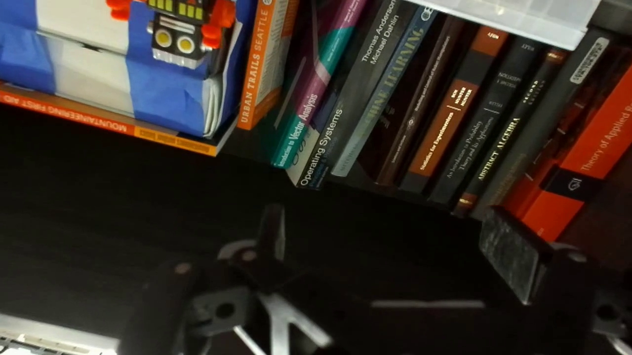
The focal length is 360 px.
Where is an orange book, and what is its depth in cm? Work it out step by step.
Location: (582, 182)
Opposite edges: (574, 143), (611, 169)
Size in pixels = √((611 − 574)² + (169 − 143)²) = 45 px
True size ≈ 4.7 cm
Distance from the camera = focal length × true size / size in pixels = 360 × 4.7 / 45 = 37.6 cm
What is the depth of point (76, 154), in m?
0.485
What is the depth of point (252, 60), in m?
0.322
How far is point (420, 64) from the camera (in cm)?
38.5
